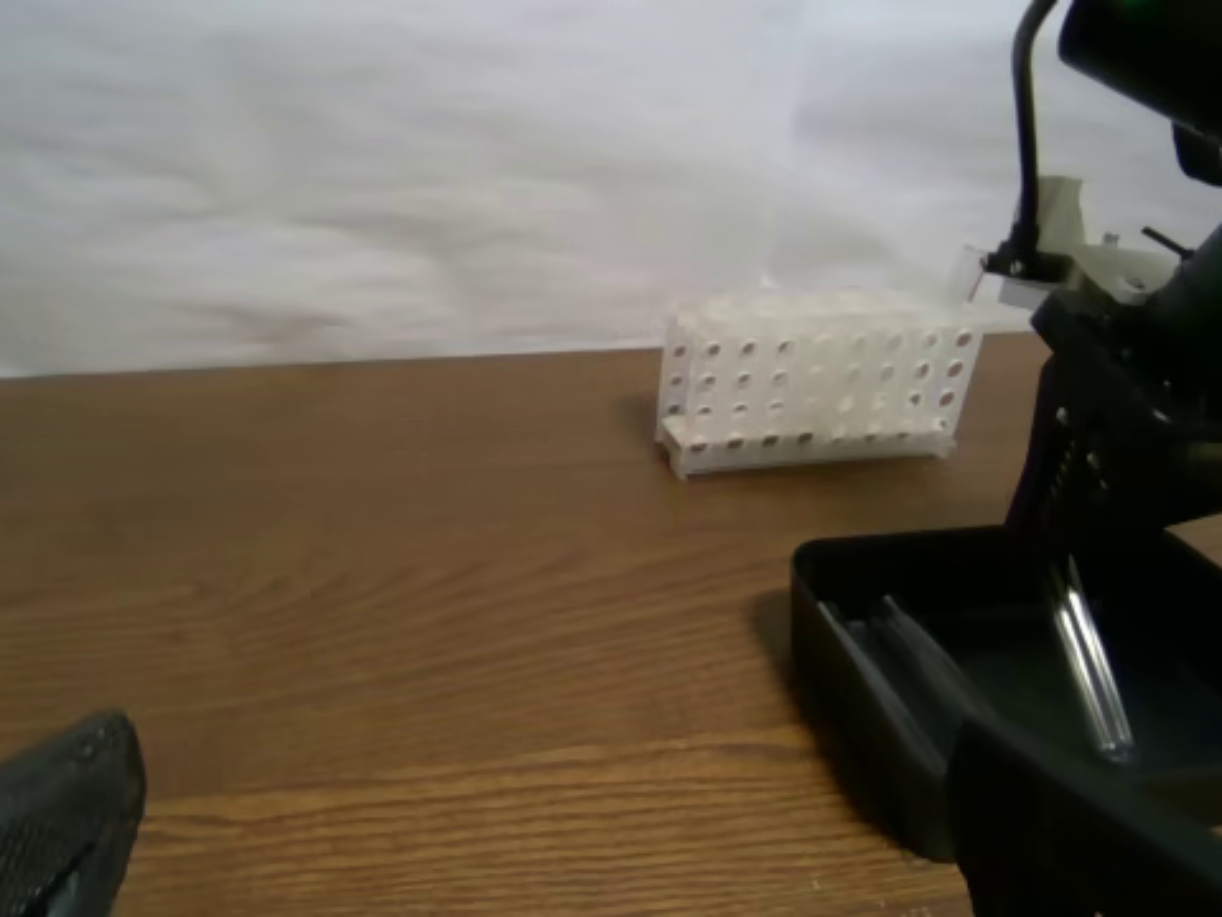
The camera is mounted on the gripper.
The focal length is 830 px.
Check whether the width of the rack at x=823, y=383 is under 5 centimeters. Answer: no
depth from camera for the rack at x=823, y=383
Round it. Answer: 48 centimeters
